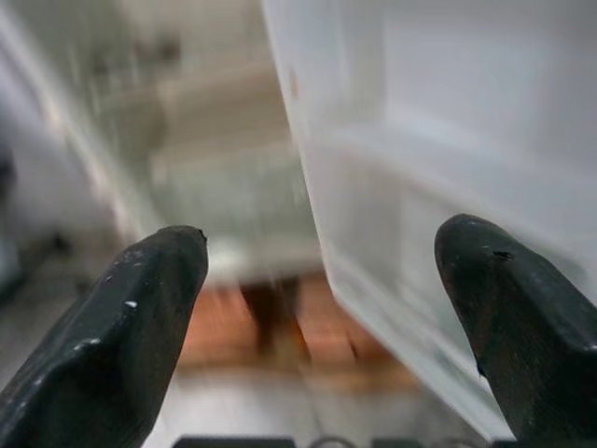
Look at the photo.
**Question:** Let me know the depth of point 491,349.
(A) 7.9 centimetres
(B) 14.1 centimetres
**Answer:** A

**Question:** Which has the larger distance to the camera, point 279,327 or point 28,71?
(A) point 28,71
(B) point 279,327
**Answer:** B

**Question:** Depth to point 298,390, please.
(A) 85.2 centimetres
(B) 173.6 centimetres
(C) 41.8 centimetres
(D) 353.7 centimetres
**Answer:** A

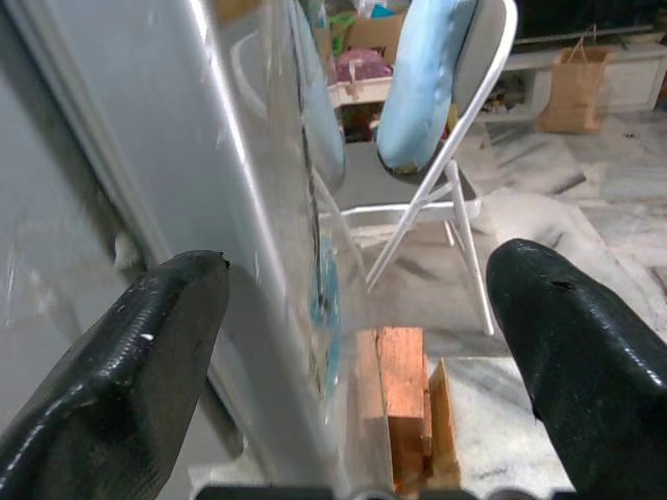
**Question:** Let me know the depth of point 545,300.
(A) 16.8 centimetres
(B) 3.6 centimetres
(C) 1.7 centimetres
(D) 7.8 centimetres
**Answer:** D

**Question:** Which has the larger distance to the camera, point 115,90 or point 616,471?
(A) point 115,90
(B) point 616,471
**Answer:** A

**Question:** Depth to point 175,279, please.
(A) 5.0 centimetres
(B) 3.1 centimetres
(C) 7.9 centimetres
**Answer:** C

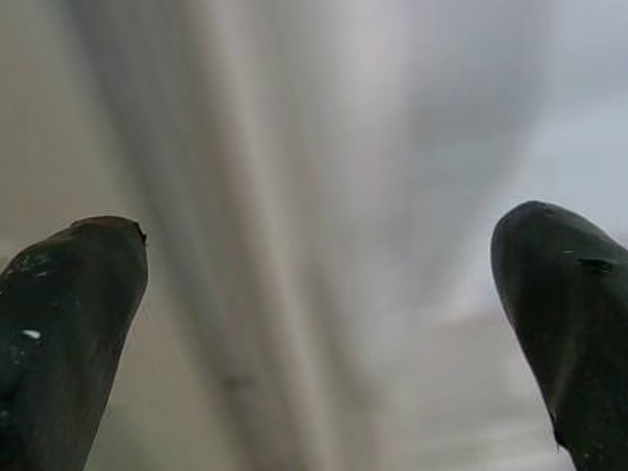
**Question:** Let me know the depth of point 86,405.
(A) 7.5 centimetres
(B) 3.8 centimetres
**Answer:** A

**Question:** Depth to point 627,254, please.
(A) 7.6 centimetres
(B) 26.3 centimetres
(C) 14.1 centimetres
**Answer:** A

